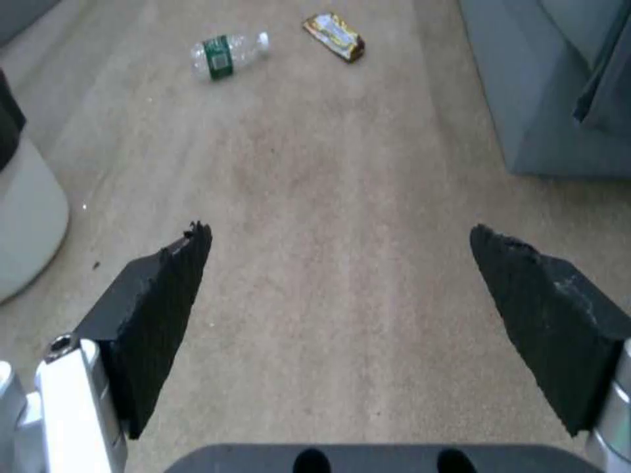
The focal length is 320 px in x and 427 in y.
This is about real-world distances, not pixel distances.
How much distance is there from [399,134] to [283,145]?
0.715ft

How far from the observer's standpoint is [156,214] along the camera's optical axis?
54.5 cm

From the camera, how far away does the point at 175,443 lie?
1.217ft

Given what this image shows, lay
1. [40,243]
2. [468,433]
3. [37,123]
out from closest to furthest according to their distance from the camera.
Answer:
[468,433]
[40,243]
[37,123]

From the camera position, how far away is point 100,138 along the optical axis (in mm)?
658

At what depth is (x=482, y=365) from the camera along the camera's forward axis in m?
0.387

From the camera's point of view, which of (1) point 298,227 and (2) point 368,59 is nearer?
(1) point 298,227

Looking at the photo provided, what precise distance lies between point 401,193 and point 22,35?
3.668ft

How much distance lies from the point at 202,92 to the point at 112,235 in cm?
31.2

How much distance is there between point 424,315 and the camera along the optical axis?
42.2 cm

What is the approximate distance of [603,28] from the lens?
0.336 metres

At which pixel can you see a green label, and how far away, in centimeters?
(227,53), 69.5 centimeters

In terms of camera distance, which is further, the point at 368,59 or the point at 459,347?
the point at 368,59

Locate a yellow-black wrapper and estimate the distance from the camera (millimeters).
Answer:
(334, 35), 761 millimeters

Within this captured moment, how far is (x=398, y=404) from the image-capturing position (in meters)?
0.373

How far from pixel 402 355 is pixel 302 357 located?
4.99 inches

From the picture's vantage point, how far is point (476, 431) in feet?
1.162

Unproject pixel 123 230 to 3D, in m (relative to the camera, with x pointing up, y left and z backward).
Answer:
(0.011, 0.323, -0.533)

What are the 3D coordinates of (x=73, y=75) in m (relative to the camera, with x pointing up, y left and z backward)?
(0.305, 0.601, -0.787)
